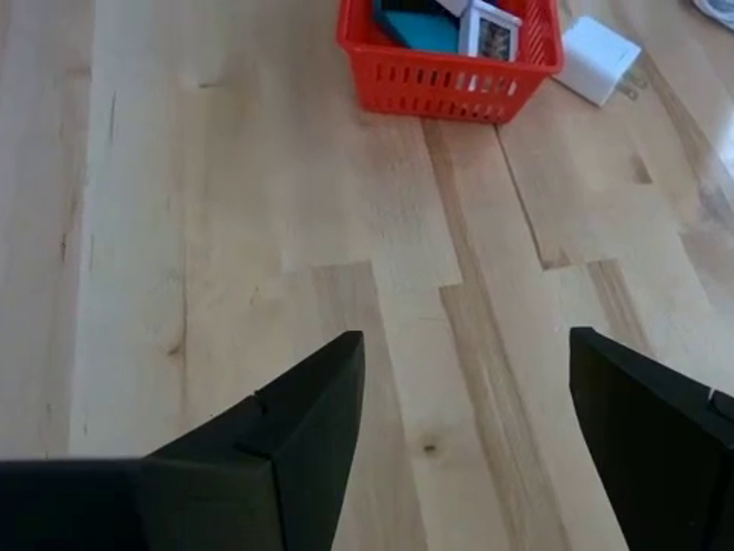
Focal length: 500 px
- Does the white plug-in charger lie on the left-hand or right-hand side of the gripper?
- Right.
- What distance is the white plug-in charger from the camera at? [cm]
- Roughly 29.9 cm.
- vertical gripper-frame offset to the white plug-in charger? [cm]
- 7.4 cm up.
